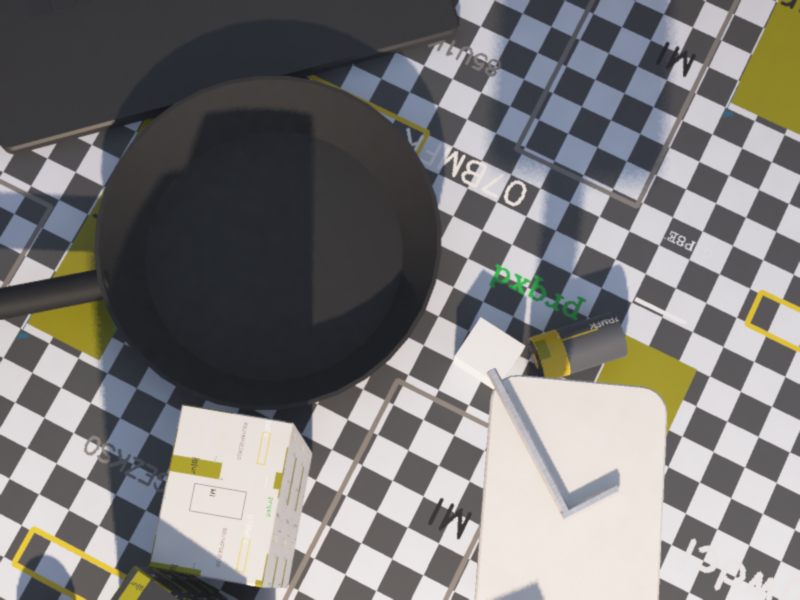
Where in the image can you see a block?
[488,352]

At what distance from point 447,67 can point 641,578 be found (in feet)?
1.513

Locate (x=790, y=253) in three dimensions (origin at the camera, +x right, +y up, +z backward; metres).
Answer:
(0.283, 0.034, -0.926)

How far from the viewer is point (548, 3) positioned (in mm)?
970

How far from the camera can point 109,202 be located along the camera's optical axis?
0.892 metres

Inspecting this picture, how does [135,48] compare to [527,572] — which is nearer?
[527,572]

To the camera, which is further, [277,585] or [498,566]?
[277,585]

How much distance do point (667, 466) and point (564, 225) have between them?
187mm

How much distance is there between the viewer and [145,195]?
0.919 meters

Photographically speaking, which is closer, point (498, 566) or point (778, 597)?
point (498, 566)

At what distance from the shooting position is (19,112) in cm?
93.9

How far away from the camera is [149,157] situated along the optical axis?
911 mm

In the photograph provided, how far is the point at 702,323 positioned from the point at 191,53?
1.387 feet

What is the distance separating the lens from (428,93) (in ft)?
3.131

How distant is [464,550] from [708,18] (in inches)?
17.25

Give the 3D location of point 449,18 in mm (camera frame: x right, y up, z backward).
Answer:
(37, 210, -955)

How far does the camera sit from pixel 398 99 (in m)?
0.953

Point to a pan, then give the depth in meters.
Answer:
(260, 244), 0.924 meters

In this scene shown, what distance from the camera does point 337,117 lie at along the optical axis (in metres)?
0.922
